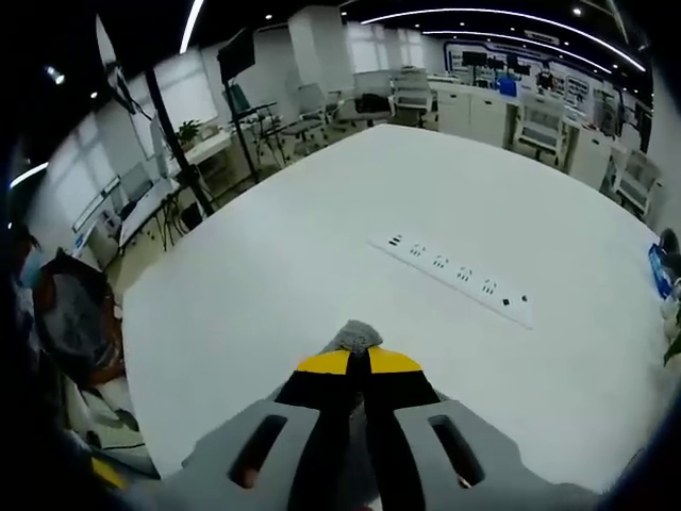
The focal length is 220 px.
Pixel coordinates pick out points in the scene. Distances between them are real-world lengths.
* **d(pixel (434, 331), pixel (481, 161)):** 54 centimeters
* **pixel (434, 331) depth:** 26 centimeters
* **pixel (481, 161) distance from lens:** 55 centimeters
